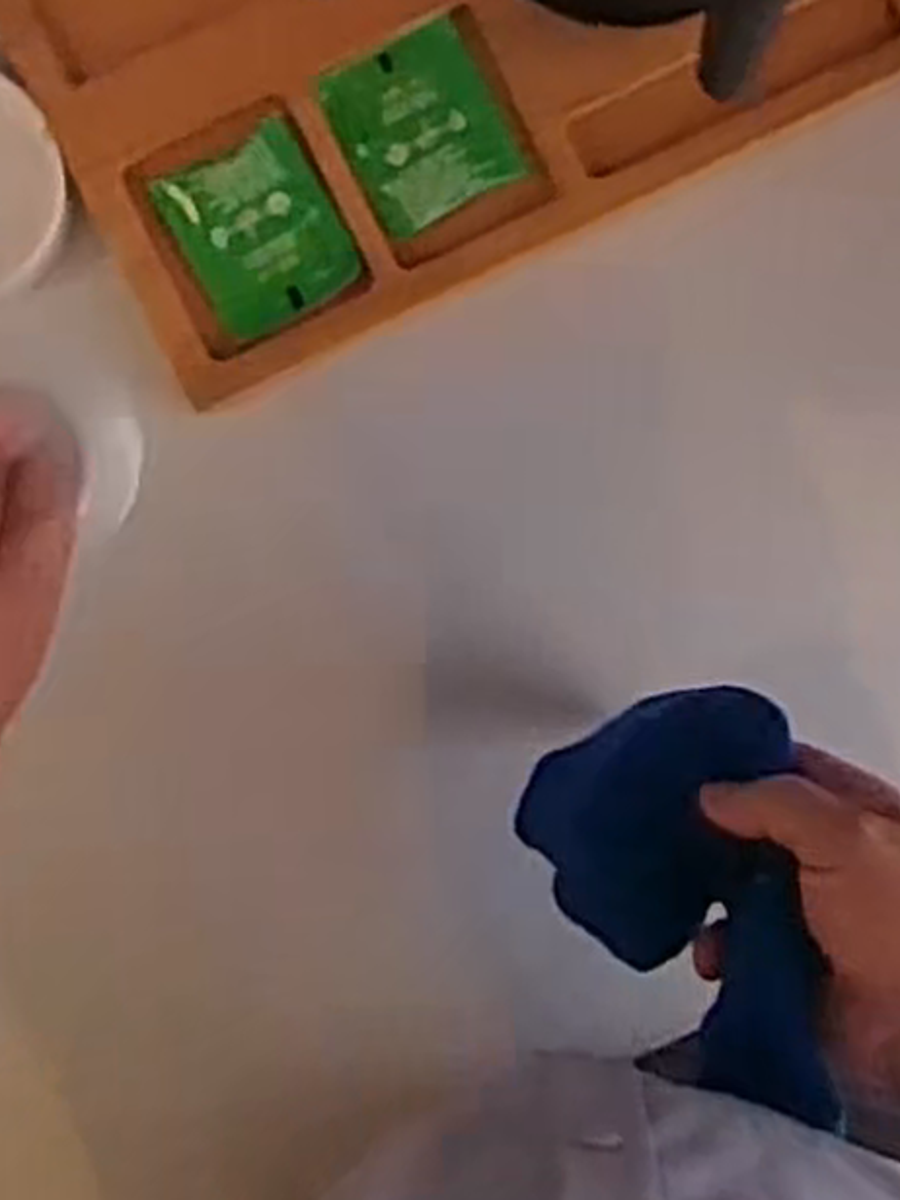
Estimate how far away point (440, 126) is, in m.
0.642
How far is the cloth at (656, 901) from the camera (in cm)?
59.8
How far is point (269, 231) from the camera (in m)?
0.640
